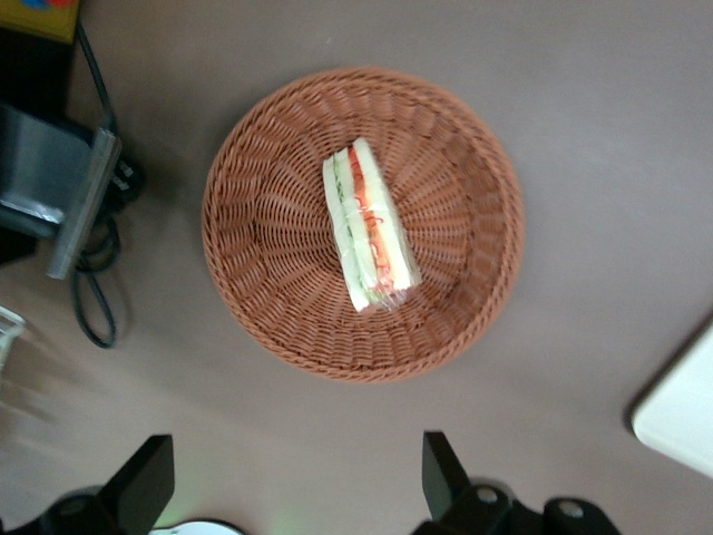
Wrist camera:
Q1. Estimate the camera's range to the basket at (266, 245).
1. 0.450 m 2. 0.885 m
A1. 1. 0.450 m

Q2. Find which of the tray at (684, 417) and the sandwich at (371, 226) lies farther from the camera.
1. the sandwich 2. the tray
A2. 2. the tray

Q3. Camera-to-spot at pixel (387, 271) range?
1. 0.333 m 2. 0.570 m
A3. 1. 0.333 m

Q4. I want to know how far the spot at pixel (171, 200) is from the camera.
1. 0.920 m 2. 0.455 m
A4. 2. 0.455 m

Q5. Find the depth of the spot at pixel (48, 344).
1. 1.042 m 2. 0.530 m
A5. 2. 0.530 m

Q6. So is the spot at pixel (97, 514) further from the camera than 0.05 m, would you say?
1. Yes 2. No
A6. 1. Yes

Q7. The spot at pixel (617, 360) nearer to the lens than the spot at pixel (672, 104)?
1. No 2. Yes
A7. 1. No

